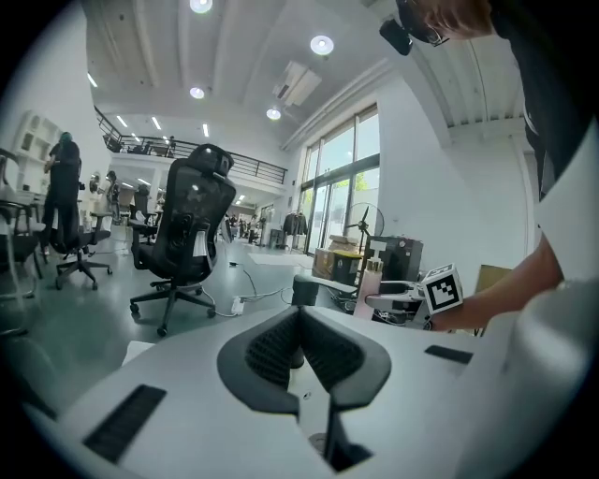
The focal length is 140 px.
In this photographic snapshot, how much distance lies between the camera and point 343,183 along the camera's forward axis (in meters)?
3.933

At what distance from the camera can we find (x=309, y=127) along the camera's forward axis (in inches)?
188.45

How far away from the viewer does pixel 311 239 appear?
5052 mm

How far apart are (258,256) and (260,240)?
3113 mm

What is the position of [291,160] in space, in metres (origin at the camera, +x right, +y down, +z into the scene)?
(-0.335, -3.802, 6.458)

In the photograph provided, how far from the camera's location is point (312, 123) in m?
4.582

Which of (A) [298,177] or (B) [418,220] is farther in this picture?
(A) [298,177]

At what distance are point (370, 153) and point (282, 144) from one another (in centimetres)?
491.4

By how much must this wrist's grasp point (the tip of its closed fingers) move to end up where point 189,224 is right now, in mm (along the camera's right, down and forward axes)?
(-678, -132, 639)

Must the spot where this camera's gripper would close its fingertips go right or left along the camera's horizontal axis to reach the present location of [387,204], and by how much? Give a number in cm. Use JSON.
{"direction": "right", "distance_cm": 166.7}

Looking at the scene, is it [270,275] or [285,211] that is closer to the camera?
[270,275]

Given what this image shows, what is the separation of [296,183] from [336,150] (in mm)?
2174

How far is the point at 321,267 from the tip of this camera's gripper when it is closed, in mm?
2862

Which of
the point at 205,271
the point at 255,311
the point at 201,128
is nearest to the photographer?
the point at 205,271

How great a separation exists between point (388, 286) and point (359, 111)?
5.323 metres

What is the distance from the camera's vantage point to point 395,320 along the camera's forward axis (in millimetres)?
1103

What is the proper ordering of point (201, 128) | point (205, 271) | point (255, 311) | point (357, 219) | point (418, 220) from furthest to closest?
1. point (201, 128)
2. point (357, 219)
3. point (418, 220)
4. point (255, 311)
5. point (205, 271)

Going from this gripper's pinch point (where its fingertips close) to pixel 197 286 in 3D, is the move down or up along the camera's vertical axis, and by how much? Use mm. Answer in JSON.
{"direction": "down", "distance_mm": 436}

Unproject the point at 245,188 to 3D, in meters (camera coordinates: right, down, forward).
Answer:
(-2.418, -2.269, 6.114)

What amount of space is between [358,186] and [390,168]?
1111 millimetres

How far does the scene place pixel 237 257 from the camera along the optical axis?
3103 millimetres

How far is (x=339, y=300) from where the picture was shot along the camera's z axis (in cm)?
158.9

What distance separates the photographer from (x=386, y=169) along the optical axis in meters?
2.418

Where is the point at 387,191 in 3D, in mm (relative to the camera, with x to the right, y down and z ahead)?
(1709, -890, 2384)

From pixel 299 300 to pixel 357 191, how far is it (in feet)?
12.494

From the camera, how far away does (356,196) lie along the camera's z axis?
3.479 metres
